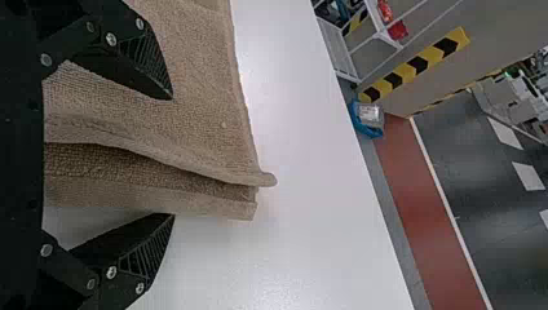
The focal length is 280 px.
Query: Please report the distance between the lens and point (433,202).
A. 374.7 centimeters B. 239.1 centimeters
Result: B. 239.1 centimeters
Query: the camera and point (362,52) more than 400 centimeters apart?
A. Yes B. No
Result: B. No
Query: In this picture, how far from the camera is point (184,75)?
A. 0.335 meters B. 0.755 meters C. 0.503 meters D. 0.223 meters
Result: D. 0.223 meters
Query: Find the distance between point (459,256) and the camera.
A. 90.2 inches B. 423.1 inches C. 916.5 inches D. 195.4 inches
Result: A. 90.2 inches
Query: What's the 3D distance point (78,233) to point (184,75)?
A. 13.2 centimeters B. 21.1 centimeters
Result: A. 13.2 centimeters
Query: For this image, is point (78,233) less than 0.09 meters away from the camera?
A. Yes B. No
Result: B. No
